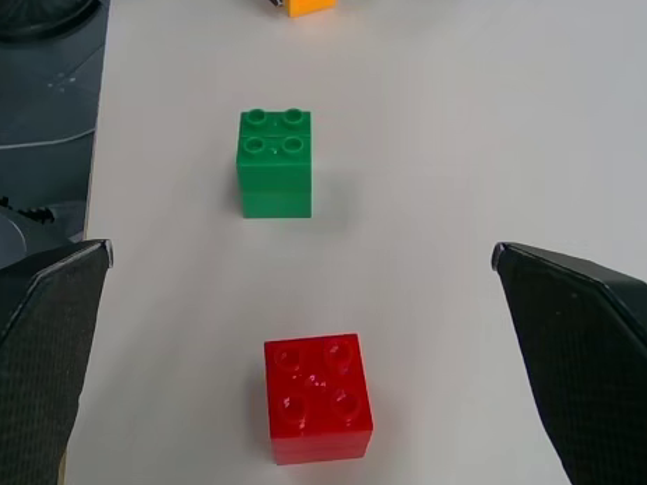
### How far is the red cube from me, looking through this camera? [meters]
0.168

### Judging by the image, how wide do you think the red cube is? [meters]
0.031

